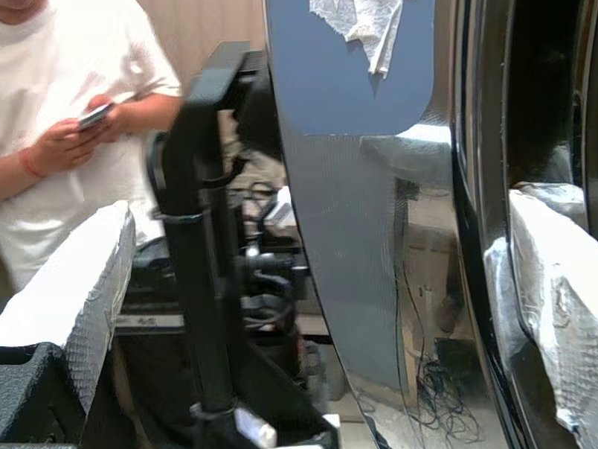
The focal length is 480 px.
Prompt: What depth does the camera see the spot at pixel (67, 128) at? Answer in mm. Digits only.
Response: 869

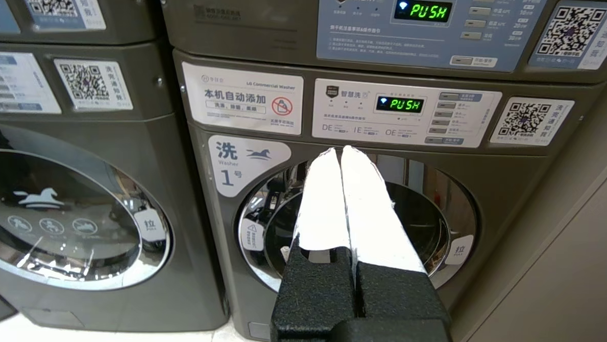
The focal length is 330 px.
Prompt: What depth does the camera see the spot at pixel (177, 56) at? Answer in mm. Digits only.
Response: 514

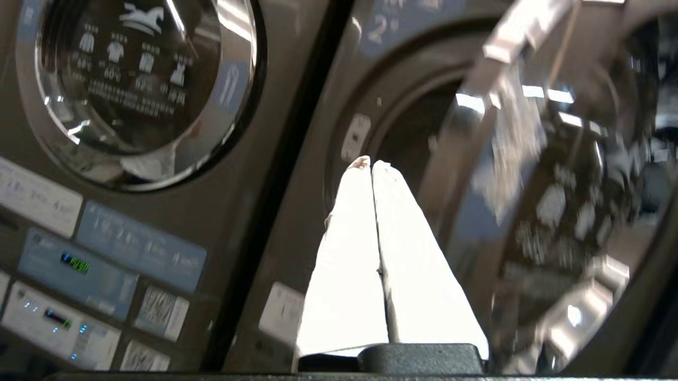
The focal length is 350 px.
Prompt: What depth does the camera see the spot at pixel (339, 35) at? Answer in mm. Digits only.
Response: 618

